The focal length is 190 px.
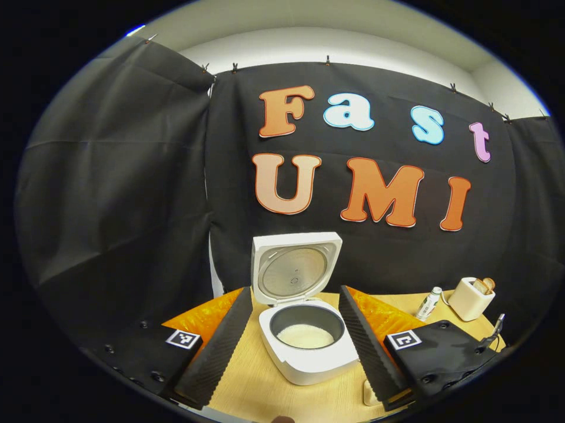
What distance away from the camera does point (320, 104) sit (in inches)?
29.89

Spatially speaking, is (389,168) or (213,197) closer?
(389,168)

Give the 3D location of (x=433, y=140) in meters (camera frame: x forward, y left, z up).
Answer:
(0.624, -0.719, 0.399)

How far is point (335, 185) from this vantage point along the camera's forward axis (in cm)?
80.0

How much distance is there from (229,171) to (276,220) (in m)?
0.394

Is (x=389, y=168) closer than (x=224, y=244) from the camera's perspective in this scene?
Yes

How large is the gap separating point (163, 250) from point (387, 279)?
109.2cm

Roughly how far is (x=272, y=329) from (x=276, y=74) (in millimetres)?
1277

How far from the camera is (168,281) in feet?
2.352

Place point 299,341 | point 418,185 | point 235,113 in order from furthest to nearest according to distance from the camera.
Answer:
point 235,113
point 418,185
point 299,341

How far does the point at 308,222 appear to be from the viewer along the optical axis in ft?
2.858

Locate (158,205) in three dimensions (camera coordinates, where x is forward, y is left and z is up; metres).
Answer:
(0.696, 0.547, 0.032)

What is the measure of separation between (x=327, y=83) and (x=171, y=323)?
1.088 meters

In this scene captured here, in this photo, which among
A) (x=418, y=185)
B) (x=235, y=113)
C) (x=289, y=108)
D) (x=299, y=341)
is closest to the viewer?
(x=299, y=341)

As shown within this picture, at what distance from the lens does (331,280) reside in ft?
2.847

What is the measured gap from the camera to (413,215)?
714 millimetres

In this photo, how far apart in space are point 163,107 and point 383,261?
134.1 cm

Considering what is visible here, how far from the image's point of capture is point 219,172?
38.11 inches

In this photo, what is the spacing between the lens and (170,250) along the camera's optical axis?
2.487 ft

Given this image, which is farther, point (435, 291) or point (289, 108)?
point (289, 108)

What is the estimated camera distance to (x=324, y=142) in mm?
785

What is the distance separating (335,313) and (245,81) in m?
1.293

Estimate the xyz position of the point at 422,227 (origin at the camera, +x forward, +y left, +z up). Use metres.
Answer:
(0.708, -0.657, -0.086)
